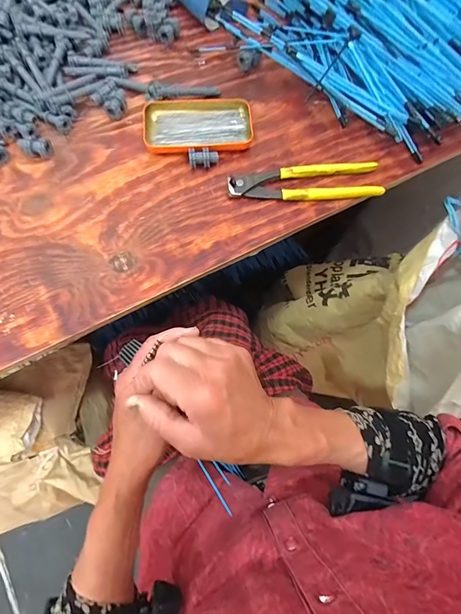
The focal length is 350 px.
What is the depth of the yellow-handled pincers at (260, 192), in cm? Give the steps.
Opposite edges: (228, 195), (384, 188)
True size ≈ 20.2 cm
Apparent size = √((384 - 228)² + (195 - 188)²) = 156 px
Depth = focal length · true size / apparent size = 350 · 20.2 / 156 = 45.3 cm
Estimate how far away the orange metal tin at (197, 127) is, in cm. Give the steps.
Opposite edges: (142, 129), (252, 123)
True size ≈ 14.9 cm
Apparent size = √((252 - 142)² + (129 - 123)²) = 110 px
Depth = focal length · true size / apparent size = 350 · 14.9 / 110 = 47.4 cm
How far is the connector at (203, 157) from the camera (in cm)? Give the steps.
Opposite edges: (188, 158), (219, 158)
True size ≈ 4.1 cm
Apparent size = 219 - 188 = 31 px
Depth = focal length · true size / apparent size = 350 · 4.1 / 31 = 46.3 cm
